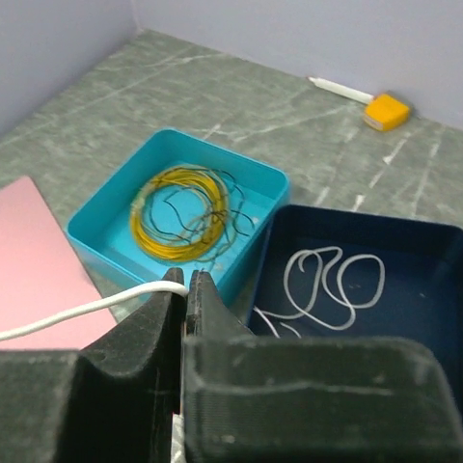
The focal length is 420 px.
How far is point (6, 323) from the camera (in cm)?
44.9
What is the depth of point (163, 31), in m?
0.752
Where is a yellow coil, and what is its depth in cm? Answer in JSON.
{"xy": [170, 246], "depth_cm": 46.3}
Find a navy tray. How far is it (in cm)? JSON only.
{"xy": [425, 311], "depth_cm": 39.3}
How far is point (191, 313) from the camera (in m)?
0.101
